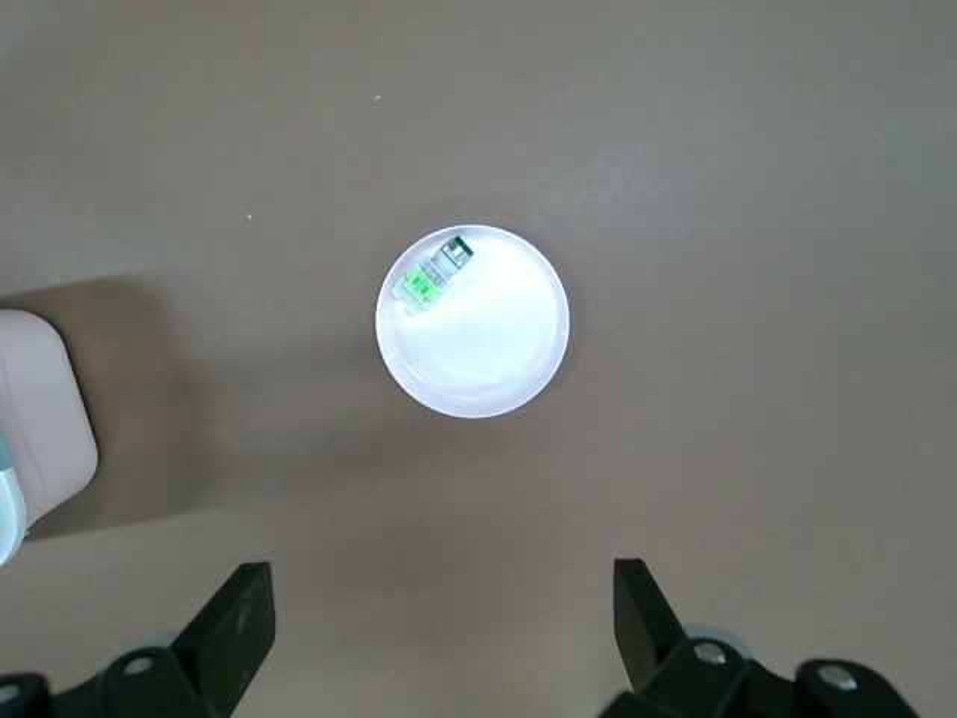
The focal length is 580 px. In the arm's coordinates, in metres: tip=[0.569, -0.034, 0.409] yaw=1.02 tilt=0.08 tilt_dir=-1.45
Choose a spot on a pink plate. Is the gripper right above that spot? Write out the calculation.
Pink plate: pixel (494, 350)
Going straight down, the gripper lands at: (493, 353)
Offset right in the image ≈ 0.000 m
Offset up in the image ≈ 0.001 m
Image right, in the arm's axes = (cos(yaw), sin(yaw)) = (cos(1.02), sin(1.02)) = (0.523, 0.852)
Image up, in the arm's axes = (-sin(yaw), cos(yaw)) = (-0.852, 0.523)
Move = offset right * image right + offset up * image up = 0.000 * (0.523, 0.852) + 0.001 * (-0.852, 0.523) = (-0.001, 0.001) m
New position = tip + move = (0.569, -0.034) + (-0.001, 0.001) = (0.568, -0.033) m
Length of the move = sqrt((-0.001)^2 + 0.001^2) = 0.001 m
Lined up (within 0.02 m)? 0.001 < 0.02, so yes
